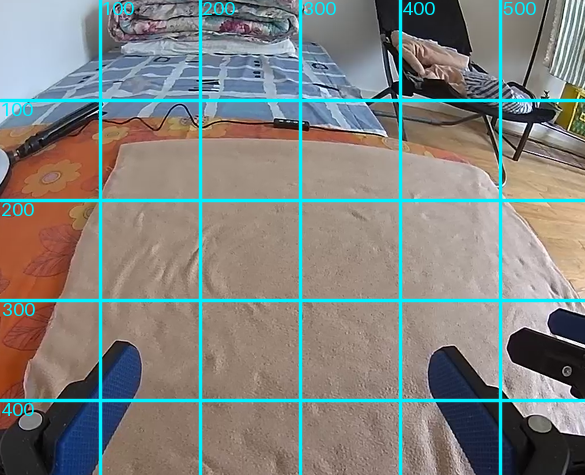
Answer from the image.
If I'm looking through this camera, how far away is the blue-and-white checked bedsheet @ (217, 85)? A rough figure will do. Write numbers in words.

Thirty-four inches

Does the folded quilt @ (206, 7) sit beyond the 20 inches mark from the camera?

Yes

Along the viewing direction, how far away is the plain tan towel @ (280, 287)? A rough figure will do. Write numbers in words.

Thirteen inches

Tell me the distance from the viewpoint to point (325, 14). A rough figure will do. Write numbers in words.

Sixty-one inches

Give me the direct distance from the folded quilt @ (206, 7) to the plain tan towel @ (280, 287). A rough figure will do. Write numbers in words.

Forty-six inches

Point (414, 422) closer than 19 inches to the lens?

Yes

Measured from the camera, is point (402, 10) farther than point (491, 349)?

Yes

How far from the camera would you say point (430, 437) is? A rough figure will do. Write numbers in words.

Ten inches

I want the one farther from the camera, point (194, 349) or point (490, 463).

Point (194, 349)

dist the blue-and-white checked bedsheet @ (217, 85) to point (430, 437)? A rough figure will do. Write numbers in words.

Thirty-six inches

